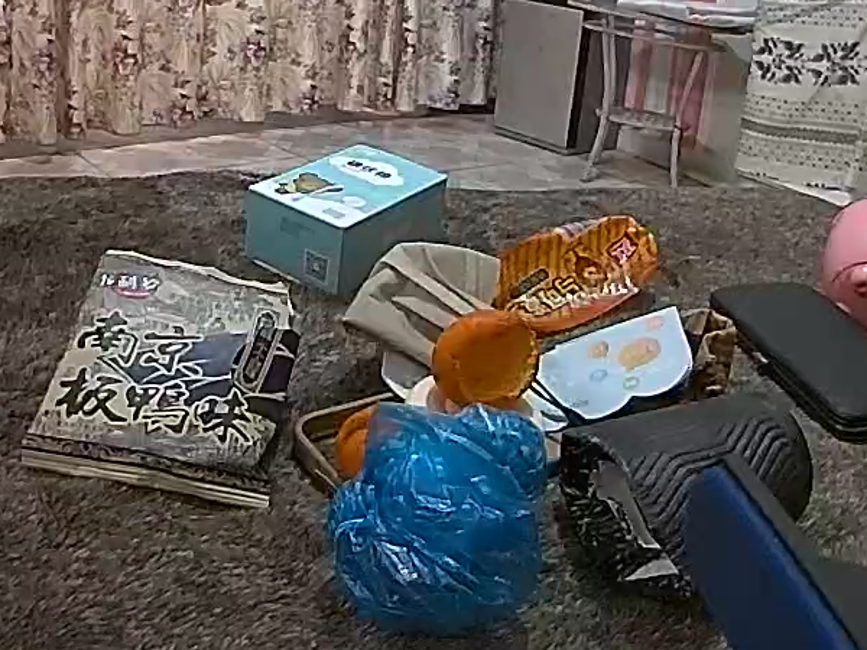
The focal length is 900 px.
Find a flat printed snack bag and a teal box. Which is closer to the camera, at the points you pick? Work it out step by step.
Flat printed snack bag: pixel (166, 379), depth ≈ 35.3 cm
Teal box: pixel (344, 201), depth ≈ 50.7 cm
Comparison: 35.3 < 50.7
Closer to the camera: flat printed snack bag
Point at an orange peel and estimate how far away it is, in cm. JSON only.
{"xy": [480, 356], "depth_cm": 34.8}
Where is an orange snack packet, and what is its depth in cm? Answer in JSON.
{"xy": [572, 267], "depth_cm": 51.4}
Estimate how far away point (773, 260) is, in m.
0.569
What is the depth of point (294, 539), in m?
0.303
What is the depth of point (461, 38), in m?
3.207
